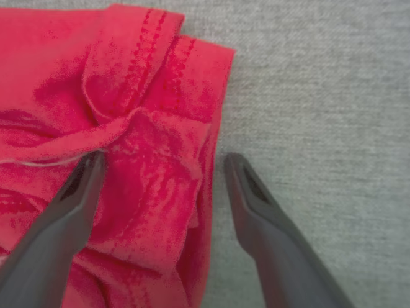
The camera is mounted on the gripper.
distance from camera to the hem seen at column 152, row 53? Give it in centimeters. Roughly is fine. Approximately 9 centimeters.
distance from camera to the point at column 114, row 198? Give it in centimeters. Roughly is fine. Approximately 10 centimeters.
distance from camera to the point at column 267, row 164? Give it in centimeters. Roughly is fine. Approximately 10 centimeters.
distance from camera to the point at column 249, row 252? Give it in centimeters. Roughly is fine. Approximately 9 centimeters.
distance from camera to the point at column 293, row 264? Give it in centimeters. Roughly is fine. Approximately 7 centimeters.
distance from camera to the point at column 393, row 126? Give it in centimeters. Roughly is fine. Approximately 10 centimeters.
